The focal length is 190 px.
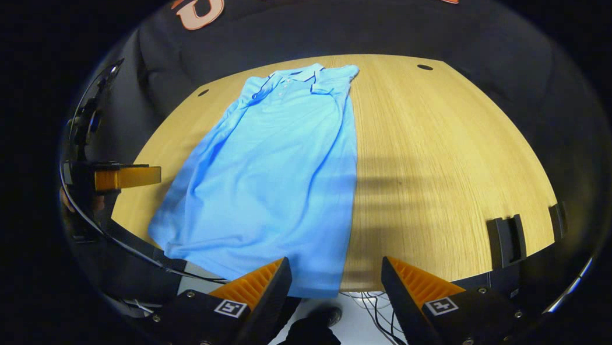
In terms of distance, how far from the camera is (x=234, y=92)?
19.88 inches

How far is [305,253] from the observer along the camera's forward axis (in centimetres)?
17.0

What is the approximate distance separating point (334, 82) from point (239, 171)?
29.2 centimetres

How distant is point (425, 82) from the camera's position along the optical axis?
34.2 cm

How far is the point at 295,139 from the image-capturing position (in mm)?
279

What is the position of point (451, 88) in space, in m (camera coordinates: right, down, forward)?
(0.345, -0.248, 0.310)

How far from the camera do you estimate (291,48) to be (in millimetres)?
552

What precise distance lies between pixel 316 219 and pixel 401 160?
0.450ft

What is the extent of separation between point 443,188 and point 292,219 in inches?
7.22

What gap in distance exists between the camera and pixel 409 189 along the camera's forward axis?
7.47 inches

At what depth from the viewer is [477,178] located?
16.9cm

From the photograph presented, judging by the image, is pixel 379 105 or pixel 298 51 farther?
pixel 298 51

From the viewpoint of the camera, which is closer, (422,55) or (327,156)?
(327,156)

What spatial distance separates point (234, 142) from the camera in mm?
317

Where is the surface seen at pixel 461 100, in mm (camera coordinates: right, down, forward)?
(330, -190, 273)

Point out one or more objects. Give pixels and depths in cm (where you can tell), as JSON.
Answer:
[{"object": "black cable", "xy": [133, 247]}, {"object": "shirt", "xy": [278, 171], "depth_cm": 24.5}]

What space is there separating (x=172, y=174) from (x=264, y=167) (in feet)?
0.77

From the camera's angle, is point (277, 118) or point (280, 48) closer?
point (277, 118)
